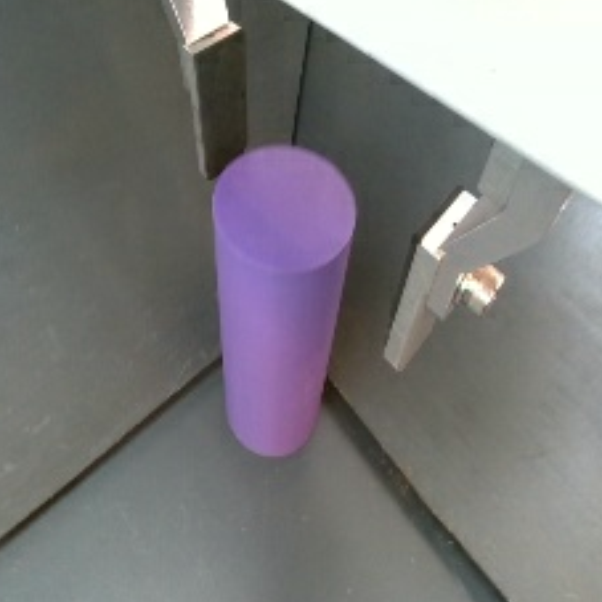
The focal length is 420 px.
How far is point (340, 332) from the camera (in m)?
0.22
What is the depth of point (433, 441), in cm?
18.9
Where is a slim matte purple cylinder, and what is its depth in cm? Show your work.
Position in the image: (282, 216)
Edges: (221, 301), (338, 301)
Apparent size = 338 - 221 = 117 px
Real size ≈ 4.2 cm
Depth = focal length × real size / apparent size = 420 × 4.2 / 117 = 15.1 cm
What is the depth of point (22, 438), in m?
0.18
